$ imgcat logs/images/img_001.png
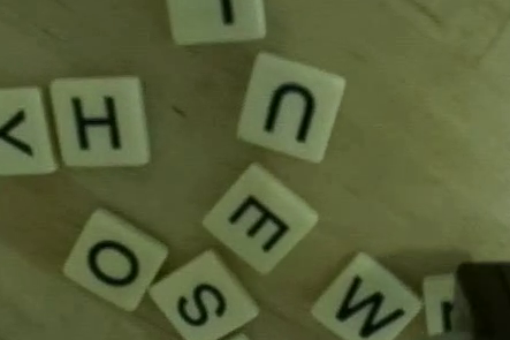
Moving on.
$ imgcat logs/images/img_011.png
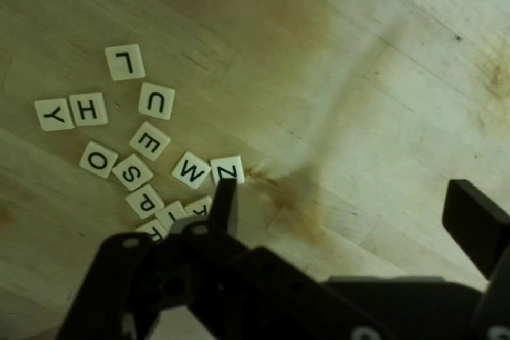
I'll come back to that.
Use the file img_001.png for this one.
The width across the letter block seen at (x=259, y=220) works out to 1.9 cm.
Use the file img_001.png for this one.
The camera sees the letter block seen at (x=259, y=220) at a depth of 18.2 cm.
